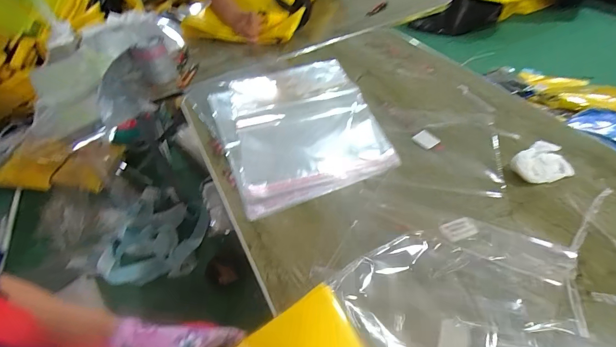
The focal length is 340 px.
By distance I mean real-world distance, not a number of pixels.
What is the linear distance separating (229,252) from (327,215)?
58.1 centimetres

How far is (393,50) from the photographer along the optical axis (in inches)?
33.34

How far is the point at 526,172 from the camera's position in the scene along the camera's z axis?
521 mm

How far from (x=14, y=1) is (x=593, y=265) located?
1.670 m

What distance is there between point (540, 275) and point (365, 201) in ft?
0.784

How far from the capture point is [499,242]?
1.408 feet

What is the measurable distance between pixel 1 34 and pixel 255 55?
987mm

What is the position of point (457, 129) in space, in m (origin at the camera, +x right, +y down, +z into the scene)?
(0.277, -0.081, 0.626)

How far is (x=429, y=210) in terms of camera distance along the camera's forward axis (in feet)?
1.638

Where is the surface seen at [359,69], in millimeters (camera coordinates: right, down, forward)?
(125, -253, 823)

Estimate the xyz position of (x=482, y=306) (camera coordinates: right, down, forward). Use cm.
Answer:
(21.0, 16.0, 40.6)

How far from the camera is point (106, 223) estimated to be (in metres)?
1.156

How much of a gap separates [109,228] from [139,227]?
0.142 meters

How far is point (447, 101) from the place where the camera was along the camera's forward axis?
689 mm

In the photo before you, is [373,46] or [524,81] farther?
[524,81]

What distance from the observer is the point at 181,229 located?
1066 millimetres

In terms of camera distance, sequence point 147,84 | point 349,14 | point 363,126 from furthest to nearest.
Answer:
point 349,14 > point 147,84 > point 363,126

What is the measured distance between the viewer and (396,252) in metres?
0.443

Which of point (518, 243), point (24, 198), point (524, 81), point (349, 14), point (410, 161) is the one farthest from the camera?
point (524, 81)

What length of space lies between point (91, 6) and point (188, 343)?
1.641 meters

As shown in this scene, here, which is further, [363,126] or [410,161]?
[363,126]

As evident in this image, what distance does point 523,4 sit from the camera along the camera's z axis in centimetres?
190.9

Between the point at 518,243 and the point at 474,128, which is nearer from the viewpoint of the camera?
the point at 518,243
